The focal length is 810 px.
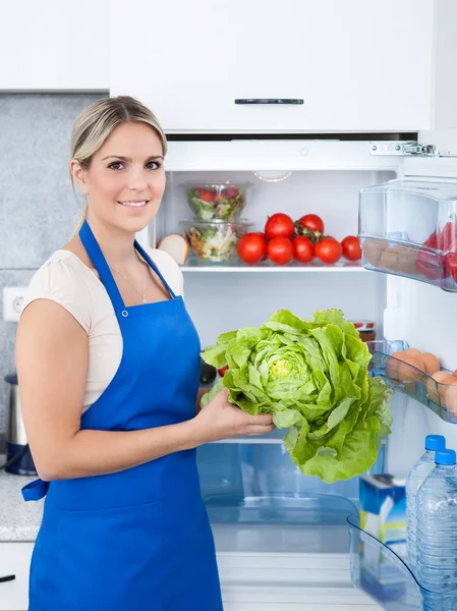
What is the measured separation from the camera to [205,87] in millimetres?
1770

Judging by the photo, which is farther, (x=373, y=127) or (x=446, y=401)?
(x=373, y=127)

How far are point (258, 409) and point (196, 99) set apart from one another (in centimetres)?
86

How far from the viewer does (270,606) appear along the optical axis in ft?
5.81

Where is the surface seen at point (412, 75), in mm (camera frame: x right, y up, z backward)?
(404, 503, -1766)

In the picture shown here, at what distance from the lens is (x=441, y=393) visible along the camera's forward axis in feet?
4.04

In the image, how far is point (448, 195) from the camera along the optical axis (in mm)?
1112

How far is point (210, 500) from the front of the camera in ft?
6.66

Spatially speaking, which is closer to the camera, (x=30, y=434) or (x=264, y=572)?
(x=30, y=434)

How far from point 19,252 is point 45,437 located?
44.4 inches

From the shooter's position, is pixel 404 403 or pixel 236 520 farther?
pixel 236 520

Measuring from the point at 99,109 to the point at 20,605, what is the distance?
1093 mm

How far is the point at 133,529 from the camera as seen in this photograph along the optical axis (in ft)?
4.50

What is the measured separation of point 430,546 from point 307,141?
962mm

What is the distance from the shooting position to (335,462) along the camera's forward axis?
121cm

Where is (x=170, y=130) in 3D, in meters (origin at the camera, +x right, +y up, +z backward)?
(-0.13, 0.39, -1.79)

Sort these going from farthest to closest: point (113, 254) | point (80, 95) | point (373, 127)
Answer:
point (80, 95) → point (373, 127) → point (113, 254)

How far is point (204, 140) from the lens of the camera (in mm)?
1889

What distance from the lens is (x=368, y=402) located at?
1209mm

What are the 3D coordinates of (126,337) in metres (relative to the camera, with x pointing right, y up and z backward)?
(-0.17, -0.05, -1.34)

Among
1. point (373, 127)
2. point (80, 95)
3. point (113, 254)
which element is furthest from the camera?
point (80, 95)

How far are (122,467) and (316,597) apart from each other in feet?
2.31

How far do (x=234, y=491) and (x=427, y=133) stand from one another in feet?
3.33
